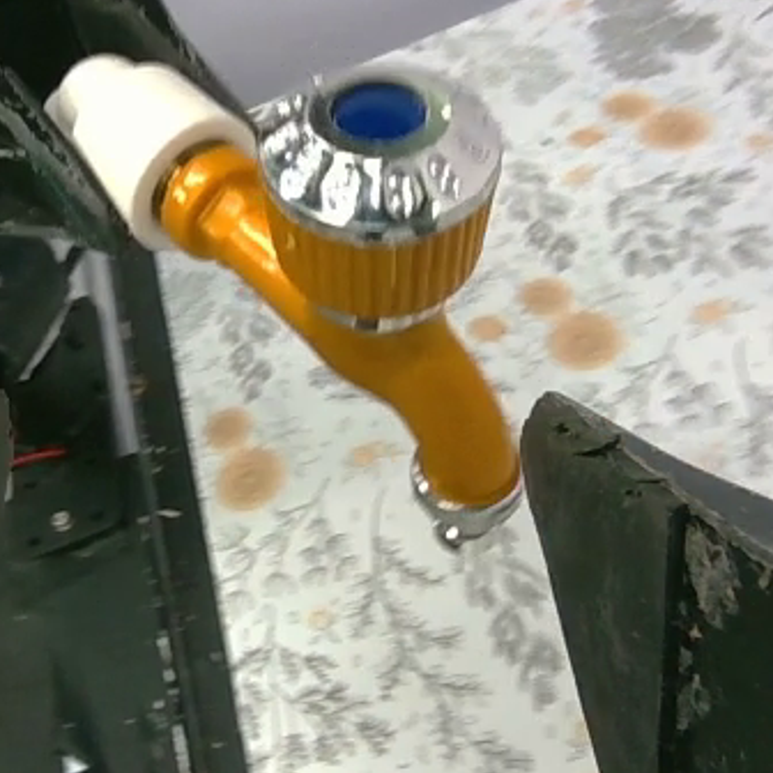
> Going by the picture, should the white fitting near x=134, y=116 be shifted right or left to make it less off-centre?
right
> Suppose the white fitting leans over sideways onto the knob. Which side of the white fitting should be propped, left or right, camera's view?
right
